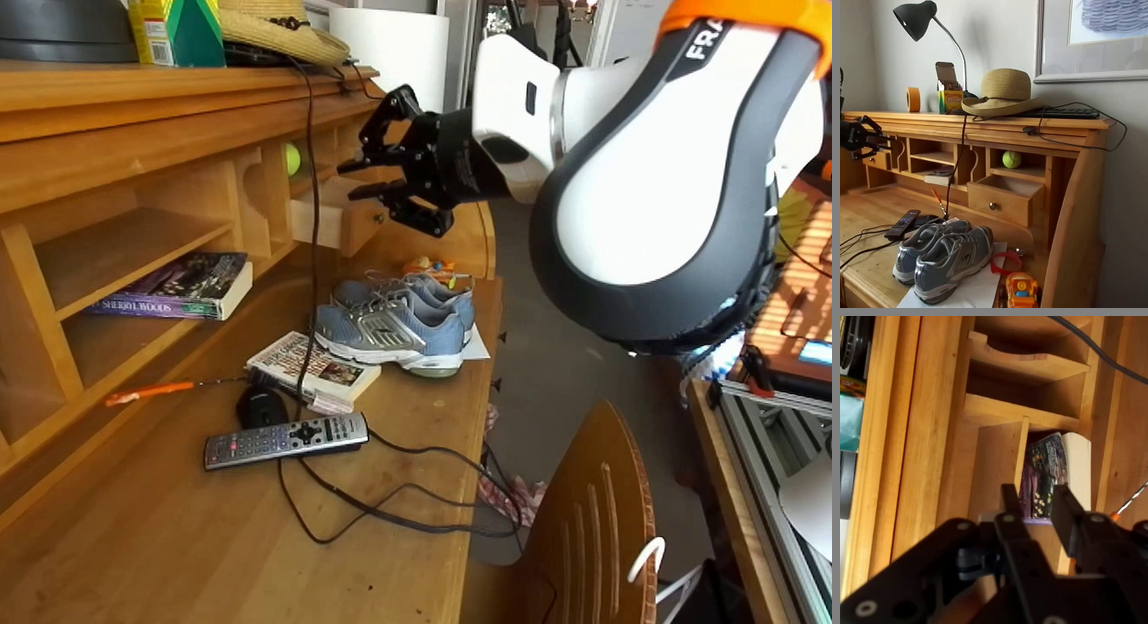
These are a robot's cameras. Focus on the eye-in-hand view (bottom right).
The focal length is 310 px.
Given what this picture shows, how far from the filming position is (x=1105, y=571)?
9.6cm

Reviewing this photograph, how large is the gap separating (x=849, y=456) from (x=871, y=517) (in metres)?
0.119

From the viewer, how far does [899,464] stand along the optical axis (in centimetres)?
29.6

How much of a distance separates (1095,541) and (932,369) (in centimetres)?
22.3

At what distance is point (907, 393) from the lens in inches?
11.57

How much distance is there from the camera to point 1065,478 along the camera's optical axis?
37.8 centimetres

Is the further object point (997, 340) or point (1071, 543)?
point (997, 340)

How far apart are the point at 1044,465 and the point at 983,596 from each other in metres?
0.191

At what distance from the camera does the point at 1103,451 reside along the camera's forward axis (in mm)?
574

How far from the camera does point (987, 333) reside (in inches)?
18.62

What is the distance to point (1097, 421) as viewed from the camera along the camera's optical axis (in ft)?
1.944

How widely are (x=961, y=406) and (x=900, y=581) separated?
269 millimetres

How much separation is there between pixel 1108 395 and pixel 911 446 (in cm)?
41.5

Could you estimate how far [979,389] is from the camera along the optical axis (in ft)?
1.569

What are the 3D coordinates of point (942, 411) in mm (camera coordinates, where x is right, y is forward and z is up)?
(-46, 277, 52)

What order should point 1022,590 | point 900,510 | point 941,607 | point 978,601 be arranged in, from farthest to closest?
point 978,601
point 900,510
point 941,607
point 1022,590

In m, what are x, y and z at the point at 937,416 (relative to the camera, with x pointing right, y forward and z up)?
(-0.050, 0.275, 0.048)

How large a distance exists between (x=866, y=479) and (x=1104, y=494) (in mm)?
438

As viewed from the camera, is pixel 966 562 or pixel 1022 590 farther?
pixel 966 562

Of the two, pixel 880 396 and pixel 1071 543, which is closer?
pixel 1071 543

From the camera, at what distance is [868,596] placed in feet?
0.272

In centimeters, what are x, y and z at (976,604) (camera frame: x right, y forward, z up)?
(-2.5, 42.6, -18.3)

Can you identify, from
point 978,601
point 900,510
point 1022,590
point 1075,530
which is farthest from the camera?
point 978,601
